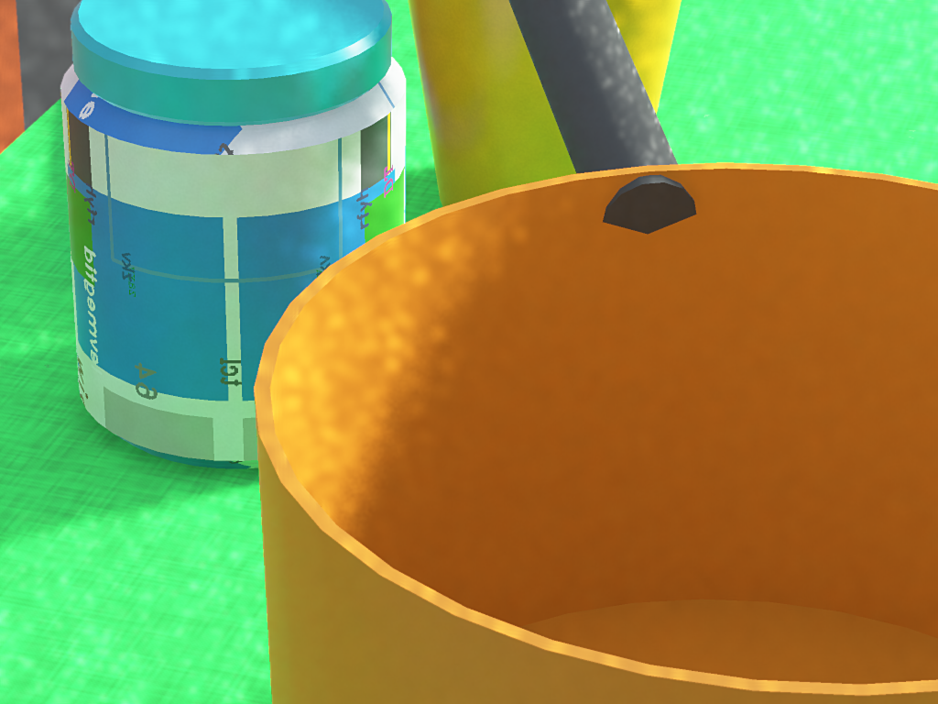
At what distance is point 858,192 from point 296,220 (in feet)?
0.48

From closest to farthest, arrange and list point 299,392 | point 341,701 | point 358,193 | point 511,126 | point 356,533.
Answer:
1. point 341,701
2. point 299,392
3. point 356,533
4. point 358,193
5. point 511,126

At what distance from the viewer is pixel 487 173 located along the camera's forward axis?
839 mm

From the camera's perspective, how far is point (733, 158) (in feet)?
2.96

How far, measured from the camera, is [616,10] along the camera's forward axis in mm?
806

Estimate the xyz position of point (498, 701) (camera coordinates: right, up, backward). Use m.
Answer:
(0.005, -0.058, -0.471)

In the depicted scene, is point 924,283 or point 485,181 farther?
point 485,181

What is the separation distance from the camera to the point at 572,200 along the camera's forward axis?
0.62 m

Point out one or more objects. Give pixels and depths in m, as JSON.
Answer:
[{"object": "jar", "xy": [216, 197], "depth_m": 0.687}]

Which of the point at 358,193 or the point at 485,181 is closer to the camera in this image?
the point at 358,193

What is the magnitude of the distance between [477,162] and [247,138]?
165 mm

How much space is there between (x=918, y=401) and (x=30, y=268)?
0.984 feet

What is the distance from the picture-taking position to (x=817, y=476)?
0.66 meters

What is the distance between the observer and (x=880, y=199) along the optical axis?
0.62 metres

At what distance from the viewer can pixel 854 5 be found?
1.02 meters

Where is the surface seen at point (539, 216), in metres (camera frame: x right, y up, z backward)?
(0.015, 0.029, -0.616)

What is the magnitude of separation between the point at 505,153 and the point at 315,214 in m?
0.15

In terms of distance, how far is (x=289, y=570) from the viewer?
20.15 inches
